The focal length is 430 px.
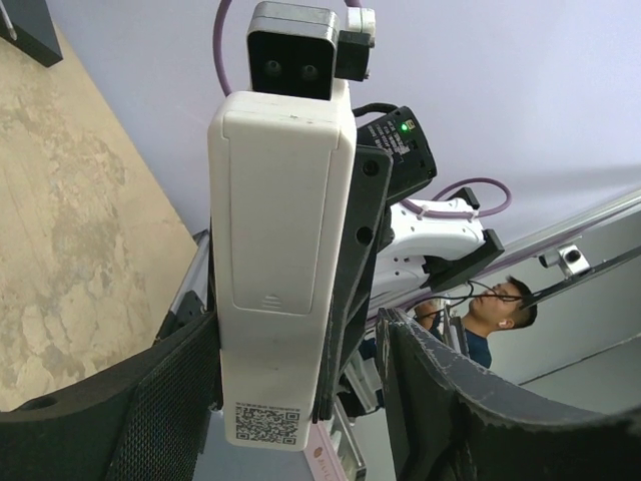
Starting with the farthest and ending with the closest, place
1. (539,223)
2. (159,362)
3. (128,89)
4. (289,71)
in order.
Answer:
1. (539,223)
2. (128,89)
3. (289,71)
4. (159,362)

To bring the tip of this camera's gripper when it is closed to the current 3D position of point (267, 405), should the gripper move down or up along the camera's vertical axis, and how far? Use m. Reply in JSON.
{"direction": "down", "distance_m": 0.034}

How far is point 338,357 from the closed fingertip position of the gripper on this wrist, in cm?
3.7

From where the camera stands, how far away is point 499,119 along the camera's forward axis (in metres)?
0.760

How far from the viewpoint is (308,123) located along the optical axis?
92 mm

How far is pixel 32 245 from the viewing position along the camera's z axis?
15.89 inches

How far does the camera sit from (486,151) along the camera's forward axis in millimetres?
783

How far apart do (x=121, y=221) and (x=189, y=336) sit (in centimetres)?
51.3

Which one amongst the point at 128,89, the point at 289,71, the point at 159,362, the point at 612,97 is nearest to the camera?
the point at 159,362

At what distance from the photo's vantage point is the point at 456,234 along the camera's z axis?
1.533 ft

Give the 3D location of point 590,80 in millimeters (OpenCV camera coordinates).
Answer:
(471, -279, 738)

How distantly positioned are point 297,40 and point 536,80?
688mm

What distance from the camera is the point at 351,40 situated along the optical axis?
206 mm

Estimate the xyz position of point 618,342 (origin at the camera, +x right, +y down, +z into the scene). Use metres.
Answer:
(2.295, 0.783, 3.238)

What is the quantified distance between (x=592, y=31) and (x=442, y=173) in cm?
33.2

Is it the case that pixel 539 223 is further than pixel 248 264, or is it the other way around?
pixel 539 223

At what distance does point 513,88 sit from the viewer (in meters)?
0.738

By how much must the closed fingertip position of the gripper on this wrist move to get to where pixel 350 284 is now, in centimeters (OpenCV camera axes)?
(1.9, -0.6, 4.4)

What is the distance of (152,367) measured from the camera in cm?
9.1

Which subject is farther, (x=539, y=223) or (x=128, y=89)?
(x=539, y=223)

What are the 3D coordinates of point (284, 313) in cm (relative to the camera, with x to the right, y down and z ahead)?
(-1.0, 2.1, 12.6)

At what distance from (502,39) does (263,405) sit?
746 mm

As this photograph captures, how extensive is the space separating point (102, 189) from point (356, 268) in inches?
18.63

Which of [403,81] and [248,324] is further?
[403,81]

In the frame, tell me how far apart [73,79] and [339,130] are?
65.2 centimetres

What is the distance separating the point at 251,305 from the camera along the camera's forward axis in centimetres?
12.5

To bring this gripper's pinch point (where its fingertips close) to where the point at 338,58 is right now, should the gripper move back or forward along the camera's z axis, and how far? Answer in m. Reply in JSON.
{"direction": "forward", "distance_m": 0.065}
